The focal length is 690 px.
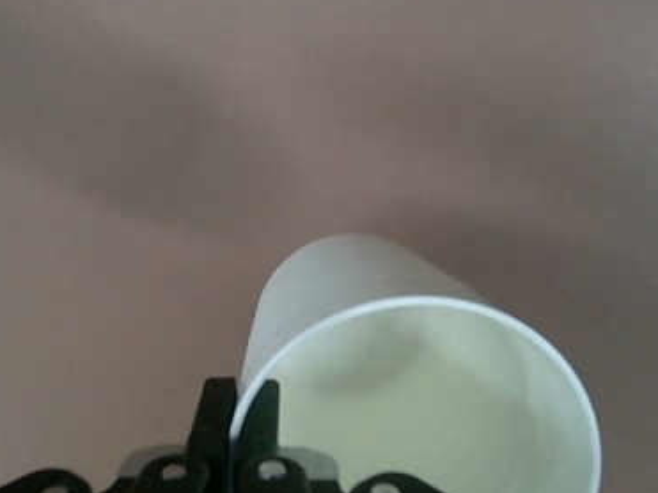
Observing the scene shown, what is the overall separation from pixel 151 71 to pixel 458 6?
5.31 inches

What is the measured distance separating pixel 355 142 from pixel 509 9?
0.276 feet

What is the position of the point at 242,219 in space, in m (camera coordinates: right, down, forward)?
(-0.041, -0.013, 0.318)

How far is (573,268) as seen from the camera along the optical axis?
12.48 inches

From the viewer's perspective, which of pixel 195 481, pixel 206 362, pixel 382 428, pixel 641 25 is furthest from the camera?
pixel 206 362

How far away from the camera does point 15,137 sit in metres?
0.31

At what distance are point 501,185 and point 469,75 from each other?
0.166ft

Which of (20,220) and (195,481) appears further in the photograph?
(20,220)

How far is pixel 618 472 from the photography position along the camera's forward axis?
0.35m

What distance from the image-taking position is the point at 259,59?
291 mm

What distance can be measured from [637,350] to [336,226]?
14.9 cm

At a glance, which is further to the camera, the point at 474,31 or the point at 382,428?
the point at 474,31

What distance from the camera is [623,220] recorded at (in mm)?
307

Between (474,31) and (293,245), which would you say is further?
(293,245)

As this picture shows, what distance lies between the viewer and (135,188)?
1.036 feet

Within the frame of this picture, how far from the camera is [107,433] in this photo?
36.5cm

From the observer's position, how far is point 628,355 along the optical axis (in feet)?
1.08

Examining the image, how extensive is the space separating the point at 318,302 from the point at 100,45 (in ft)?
0.65

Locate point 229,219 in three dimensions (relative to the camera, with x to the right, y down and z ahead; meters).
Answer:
(-0.047, -0.013, 0.318)

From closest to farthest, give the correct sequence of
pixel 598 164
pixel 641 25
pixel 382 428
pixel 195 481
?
pixel 195 481
pixel 382 428
pixel 641 25
pixel 598 164

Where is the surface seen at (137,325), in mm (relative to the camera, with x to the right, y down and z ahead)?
(-96, 39, 341)

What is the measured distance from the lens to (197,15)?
286 mm

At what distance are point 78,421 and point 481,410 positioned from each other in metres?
0.24
